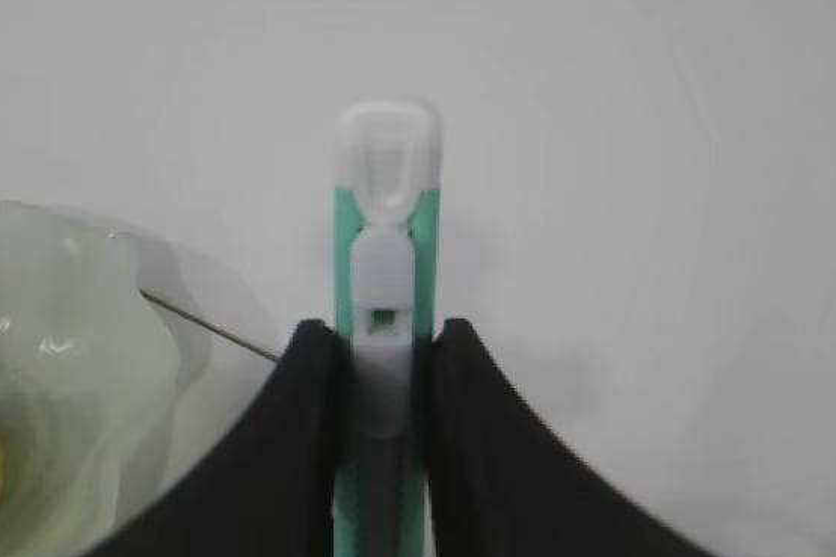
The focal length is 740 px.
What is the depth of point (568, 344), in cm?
36.1
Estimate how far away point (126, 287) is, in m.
0.344
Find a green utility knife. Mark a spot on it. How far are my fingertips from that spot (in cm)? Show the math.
Where the fingertips would meet: at (379, 341), depth ≈ 12.1 cm
Green utility knife: at (388, 139), depth ≈ 10.3 cm
Ahead = object depth - fingertip depth = 10.3 - 12.1 = -1.8 cm
Right of the fingertips ≈ 0.1 cm
Down from the fingertips ≈ -3.2 cm
Total distance = sqrt(ahead^2 + right^2 + down^2) = sqrt((-1.8)^2 + 0.1^2 + (-3.2)^2) = 3.7 cm
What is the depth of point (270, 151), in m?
0.463
